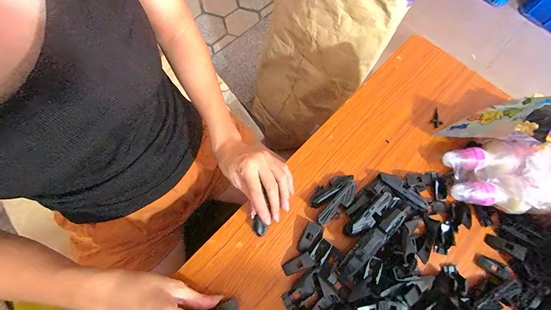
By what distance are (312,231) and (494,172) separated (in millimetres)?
254

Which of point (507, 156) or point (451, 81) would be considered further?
point (451, 81)

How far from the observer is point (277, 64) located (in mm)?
858

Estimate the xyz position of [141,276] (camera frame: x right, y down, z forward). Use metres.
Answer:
(-0.143, 0.129, 0.267)

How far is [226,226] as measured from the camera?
1.120 ft

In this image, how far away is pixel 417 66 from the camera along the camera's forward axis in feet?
1.461

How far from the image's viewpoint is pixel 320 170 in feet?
1.244

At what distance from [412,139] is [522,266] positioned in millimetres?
212

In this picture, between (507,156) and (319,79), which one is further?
(319,79)

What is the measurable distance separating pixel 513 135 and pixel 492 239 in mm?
144

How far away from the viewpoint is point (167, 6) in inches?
11.93

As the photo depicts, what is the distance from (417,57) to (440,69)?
4.3 centimetres

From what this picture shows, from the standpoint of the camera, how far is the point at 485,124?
343 mm

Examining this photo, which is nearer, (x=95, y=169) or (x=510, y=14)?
(x=95, y=169)

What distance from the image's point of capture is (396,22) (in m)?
0.584

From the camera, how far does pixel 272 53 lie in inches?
32.95

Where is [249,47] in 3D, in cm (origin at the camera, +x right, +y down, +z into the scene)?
(-13.0, -53.5, 126.1)

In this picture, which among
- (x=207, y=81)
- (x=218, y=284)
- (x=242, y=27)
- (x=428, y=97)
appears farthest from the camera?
(x=242, y=27)

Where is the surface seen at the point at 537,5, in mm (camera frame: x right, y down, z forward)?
(1351, -771, 1316)

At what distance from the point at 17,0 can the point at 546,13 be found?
2043mm

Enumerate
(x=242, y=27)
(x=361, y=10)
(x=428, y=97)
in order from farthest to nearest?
(x=242, y=27)
(x=361, y=10)
(x=428, y=97)

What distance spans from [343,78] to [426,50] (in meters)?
0.257

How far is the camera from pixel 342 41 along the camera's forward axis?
2.050ft
